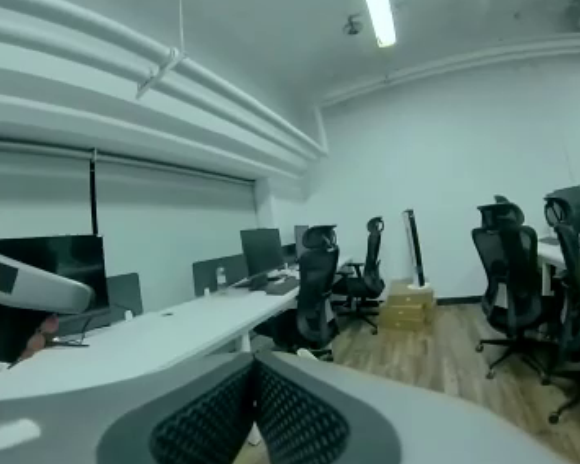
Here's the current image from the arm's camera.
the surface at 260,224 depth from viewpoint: 2.76 meters
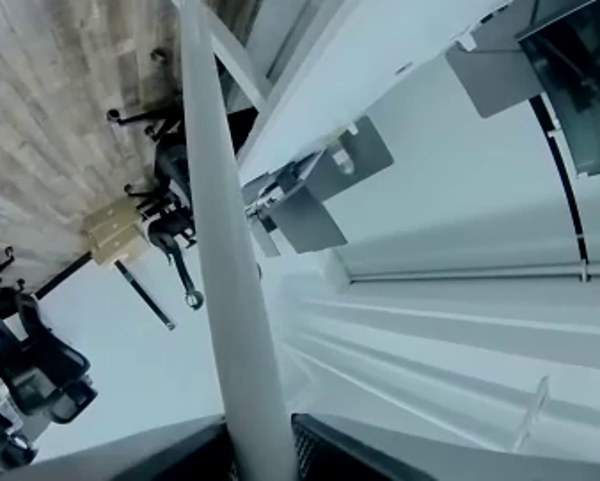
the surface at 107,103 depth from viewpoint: 1.06 meters
